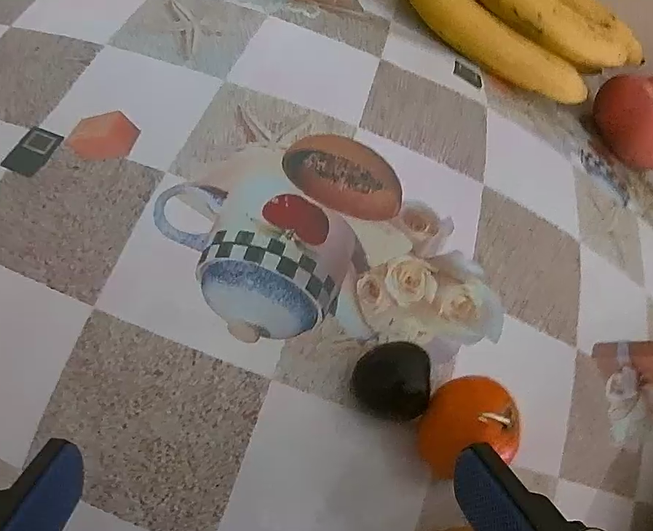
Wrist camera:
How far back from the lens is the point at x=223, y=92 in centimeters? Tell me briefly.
Looks like 19.1 cm.

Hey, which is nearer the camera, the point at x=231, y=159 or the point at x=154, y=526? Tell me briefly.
The point at x=154, y=526 is nearer.

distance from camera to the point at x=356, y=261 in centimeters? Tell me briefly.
Depth: 17.2 cm.

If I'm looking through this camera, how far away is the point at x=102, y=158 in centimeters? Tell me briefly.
16.1 cm.

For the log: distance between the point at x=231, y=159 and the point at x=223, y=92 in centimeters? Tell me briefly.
Estimated: 4.0 cm.

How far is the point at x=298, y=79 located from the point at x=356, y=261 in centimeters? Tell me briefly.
Estimated: 9.9 cm.

